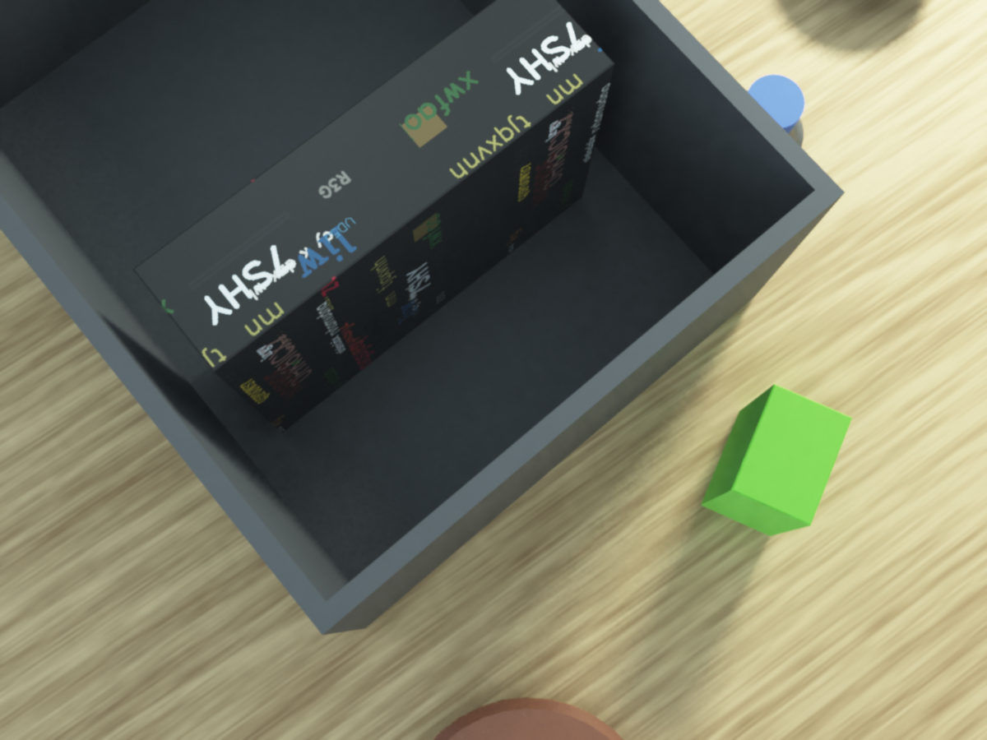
- distance camera to the box at (776,462): 55.6 centimeters.
- distance camera to point (159,733): 60.1 centimeters.
- distance camera to point (544,674): 61.0 centimeters.
